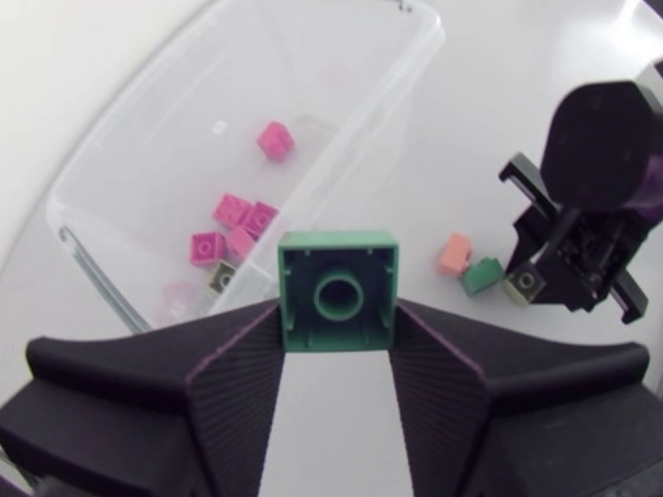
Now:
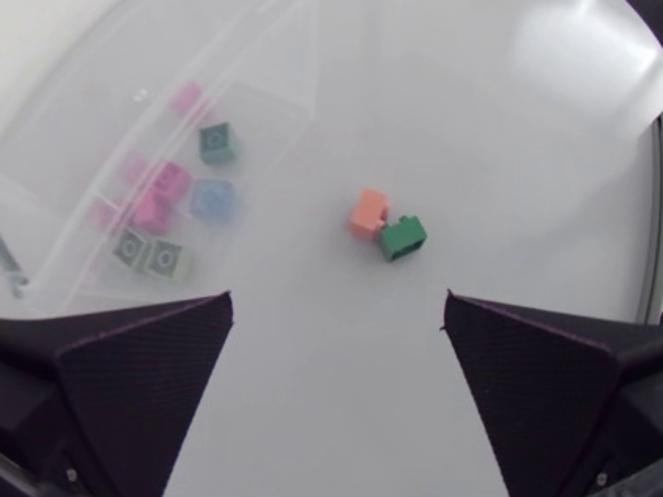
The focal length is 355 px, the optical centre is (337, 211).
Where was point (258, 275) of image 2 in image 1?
hidden
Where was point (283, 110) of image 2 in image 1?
[368, 151]
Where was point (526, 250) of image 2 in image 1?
hidden
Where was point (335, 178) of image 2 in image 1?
[420, 219]
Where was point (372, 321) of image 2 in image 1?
hidden
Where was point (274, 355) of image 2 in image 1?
[366, 380]
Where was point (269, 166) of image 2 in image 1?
[358, 206]
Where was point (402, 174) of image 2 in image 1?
[480, 215]
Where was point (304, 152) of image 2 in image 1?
[390, 193]
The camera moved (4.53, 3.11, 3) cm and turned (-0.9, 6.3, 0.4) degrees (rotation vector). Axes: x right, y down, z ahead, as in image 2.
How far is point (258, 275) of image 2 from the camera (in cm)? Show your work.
Match in image 1: hidden, so can't triangulate
Depth by eye ~ 28.7 cm
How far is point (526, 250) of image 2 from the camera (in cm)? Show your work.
Match in image 1: hidden, so can't triangulate
Depth by eye ~ 28.2 cm
